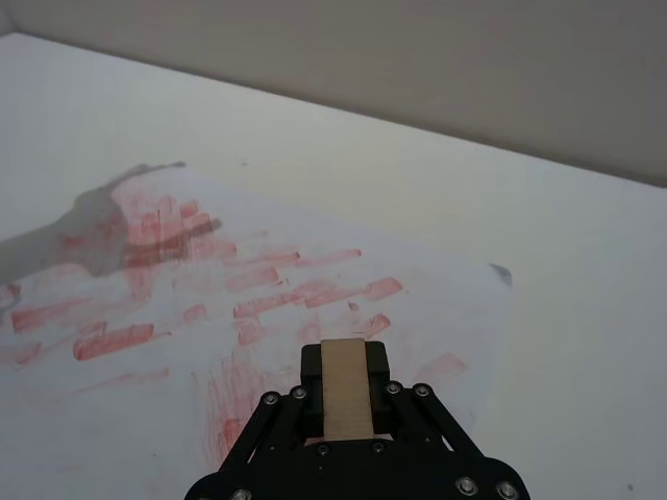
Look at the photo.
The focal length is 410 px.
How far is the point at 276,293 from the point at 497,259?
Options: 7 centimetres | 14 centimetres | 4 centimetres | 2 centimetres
14 centimetres
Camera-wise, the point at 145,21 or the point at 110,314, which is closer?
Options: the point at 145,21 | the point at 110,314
the point at 110,314
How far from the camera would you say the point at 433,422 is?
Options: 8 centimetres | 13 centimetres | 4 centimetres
13 centimetres
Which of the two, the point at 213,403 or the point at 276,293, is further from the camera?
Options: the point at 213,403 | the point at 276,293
the point at 276,293
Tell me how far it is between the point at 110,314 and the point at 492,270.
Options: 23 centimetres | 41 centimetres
23 centimetres
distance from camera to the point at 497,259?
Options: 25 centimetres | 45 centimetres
25 centimetres
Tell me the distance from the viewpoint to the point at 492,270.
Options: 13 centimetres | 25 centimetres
25 centimetres
